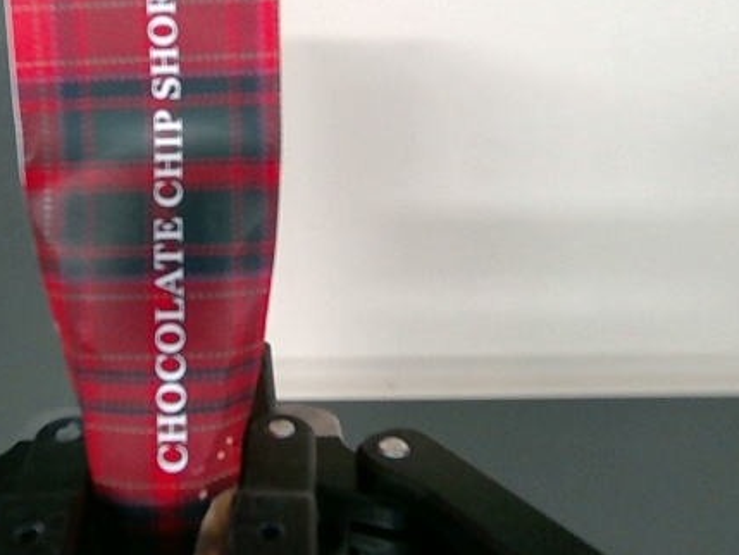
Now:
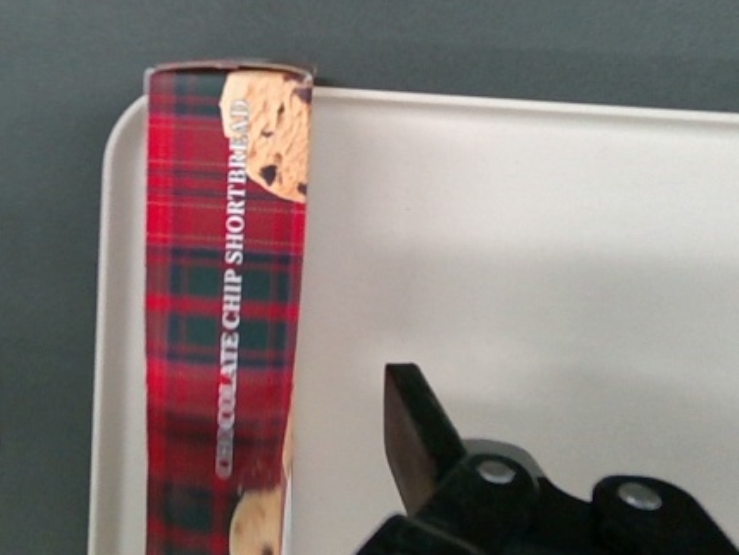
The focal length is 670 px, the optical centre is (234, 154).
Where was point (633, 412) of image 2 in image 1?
[491, 88]
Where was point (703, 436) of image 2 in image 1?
[538, 101]
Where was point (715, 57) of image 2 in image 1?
out of view
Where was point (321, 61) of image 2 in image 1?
out of view
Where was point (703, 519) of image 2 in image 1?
on the gripper
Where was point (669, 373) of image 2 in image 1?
[514, 57]
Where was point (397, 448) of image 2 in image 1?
on the gripper
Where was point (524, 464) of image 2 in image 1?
on the gripper
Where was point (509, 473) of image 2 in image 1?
on the gripper
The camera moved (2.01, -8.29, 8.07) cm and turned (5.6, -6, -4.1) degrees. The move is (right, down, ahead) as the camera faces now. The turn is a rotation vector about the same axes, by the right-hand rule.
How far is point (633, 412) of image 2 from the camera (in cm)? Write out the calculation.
In image 1: (491, 88)
Lens distortion: small
With the camera's turn undone = (491, 88) rotated by (-5.6, 6, 4.1) degrees = (576, 174)
Parallax in y = 174 - 412 = -238 px
Pixels from centre = 174 - 154 = 20 px
Depth = (focal length * move down - pixels from centre * move ahead) / parallax = (670 * (-8.29) - 20 * 8.07) / (-238) = (-5554.3 - 161.4) / (-238) = -5715.7 / (-238) = 24.0 cm
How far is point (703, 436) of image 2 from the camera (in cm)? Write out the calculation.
In image 1: (538, 101)
Lens distortion: small
With the camera's turn undone = (538, 101) rotated by (-5.6, 6, 4.1) degrees = (627, 191)
Parallax in y = 191 - 436 = -245 px
Pixels from centre = 191 - 154 = 37 px
Depth = (focal length * move down - pixels from centre * move ahead) / parallax = (670 * (-8.29) - 37 * 8.07) / (-245) = (-5554.3 - 298.59) / (-245) = -5852.89 / (-245) = 23.9 cm
